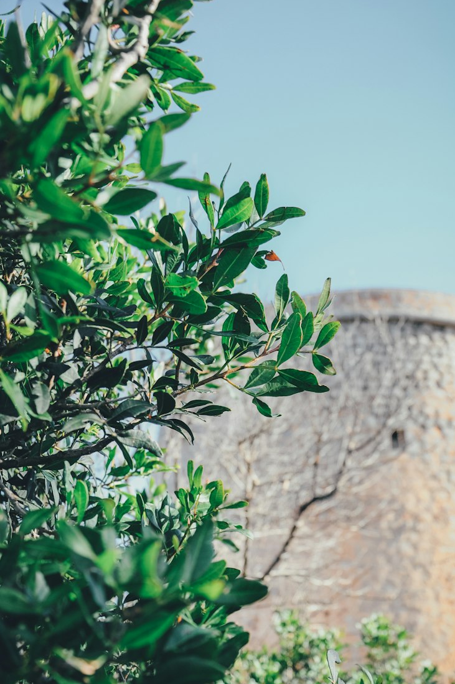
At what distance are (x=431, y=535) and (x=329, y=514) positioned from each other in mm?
1064

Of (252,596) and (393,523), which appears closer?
(252,596)

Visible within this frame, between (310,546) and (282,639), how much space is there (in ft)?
5.39

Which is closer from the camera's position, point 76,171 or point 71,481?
point 76,171

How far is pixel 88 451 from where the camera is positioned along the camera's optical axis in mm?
1036

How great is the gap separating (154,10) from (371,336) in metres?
6.30

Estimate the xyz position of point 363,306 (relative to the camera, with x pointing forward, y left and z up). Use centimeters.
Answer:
(688, -168, 43)

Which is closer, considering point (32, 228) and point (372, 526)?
point (32, 228)

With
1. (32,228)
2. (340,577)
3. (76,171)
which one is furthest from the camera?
(340,577)

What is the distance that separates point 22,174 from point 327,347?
597 centimetres

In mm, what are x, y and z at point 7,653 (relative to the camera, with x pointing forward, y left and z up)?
(616, 244, -347)

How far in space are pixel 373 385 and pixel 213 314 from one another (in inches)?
229

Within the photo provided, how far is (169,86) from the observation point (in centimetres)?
111

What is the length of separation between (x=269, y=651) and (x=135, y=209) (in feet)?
16.3

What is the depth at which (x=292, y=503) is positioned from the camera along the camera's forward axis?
5998 millimetres

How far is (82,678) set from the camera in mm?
597

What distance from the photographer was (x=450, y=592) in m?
5.57

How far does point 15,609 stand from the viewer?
58 centimetres

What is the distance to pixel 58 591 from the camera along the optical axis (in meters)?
0.62

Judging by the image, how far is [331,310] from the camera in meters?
6.81

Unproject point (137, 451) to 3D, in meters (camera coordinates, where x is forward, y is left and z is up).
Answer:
(1.58, 0.26, -0.31)

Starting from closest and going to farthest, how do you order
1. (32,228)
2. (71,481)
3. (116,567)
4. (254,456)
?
(116,567) < (32,228) < (71,481) < (254,456)

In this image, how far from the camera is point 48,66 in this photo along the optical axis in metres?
0.85
